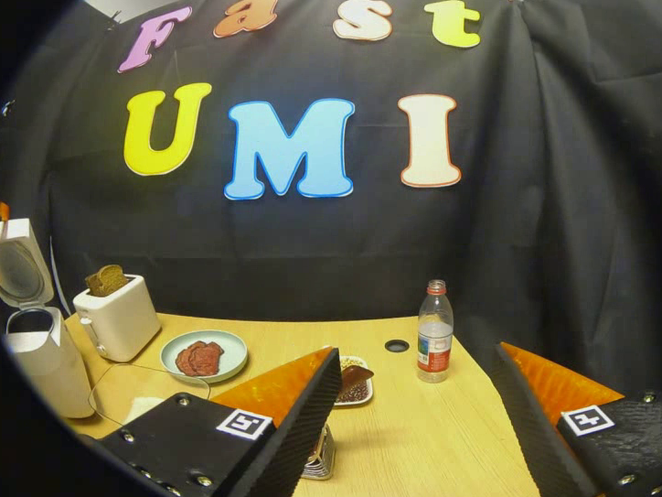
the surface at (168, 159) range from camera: 759 mm.
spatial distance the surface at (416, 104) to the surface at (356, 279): 583 mm.
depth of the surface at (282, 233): 792 mm.
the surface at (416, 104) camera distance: 708 mm.
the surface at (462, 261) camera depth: 775 mm.
